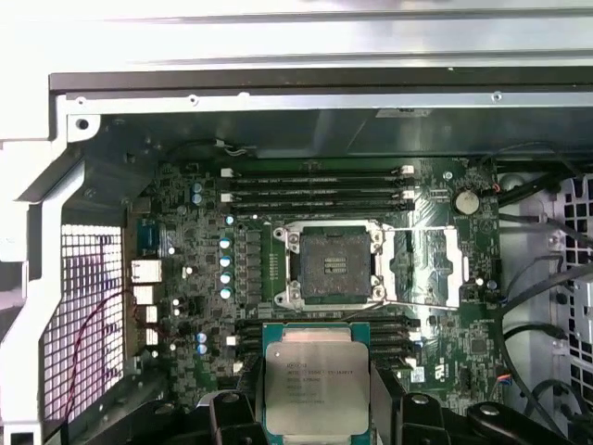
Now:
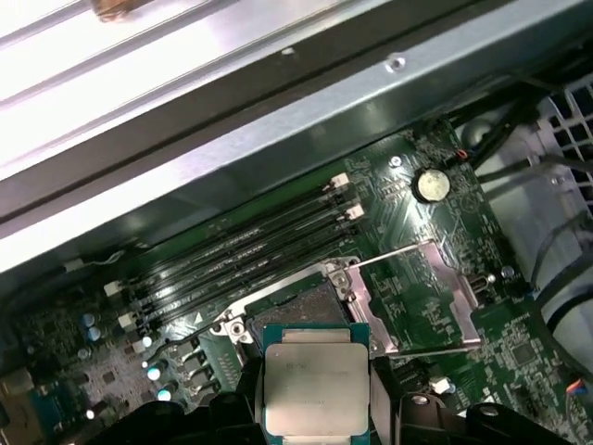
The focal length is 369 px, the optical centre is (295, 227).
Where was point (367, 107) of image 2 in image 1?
[472, 111]
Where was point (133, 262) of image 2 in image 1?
[242, 164]
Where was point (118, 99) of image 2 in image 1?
[274, 50]
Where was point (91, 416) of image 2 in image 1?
[167, 254]
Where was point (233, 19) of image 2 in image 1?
[375, 30]
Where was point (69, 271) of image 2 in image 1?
[216, 145]
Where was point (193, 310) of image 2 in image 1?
[267, 213]
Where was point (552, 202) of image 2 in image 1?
[543, 254]
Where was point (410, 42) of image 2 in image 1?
[511, 89]
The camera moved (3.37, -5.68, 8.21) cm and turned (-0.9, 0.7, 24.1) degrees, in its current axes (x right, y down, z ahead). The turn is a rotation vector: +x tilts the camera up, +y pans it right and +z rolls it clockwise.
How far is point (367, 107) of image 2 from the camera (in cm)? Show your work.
Same point in image 1: (472, 111)
Lens distortion: small
With the camera's turn undone = (472, 111) rotated by (0.9, -0.7, -24.1) degrees = (404, 44)
Disparity in y = 44 - 107 = -63 px
Pixels from centre = 44 - 227 = -183 px
Depth = (focal length * move down - pixels from centre * move ahead) / disparity = (369 * (-5.68) - (-183) * 8.21) / (-63) = (-2095.92 - (-1502.43)) / (-63) = -593.49 / (-63) = 9.4 cm
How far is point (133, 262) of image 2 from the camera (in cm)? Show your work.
Same point in image 1: (242, 164)
Lens distortion: small
With the camera's turn undone = (242, 164) rotated by (0.9, -0.7, -24.1) degrees = (215, 186)
Disparity in x = 215 - 133 = 82 px
Pixels from centre = 215 - 295 = -80 px
Depth = (focal length * move right - pixels from centre * move ahead) / disparity = (369 * 3.37 - (-80) * 8.21) / 82 = (1243.53 - (-656.8)) / 82 = 1900.33 / 82 = 23.2 cm
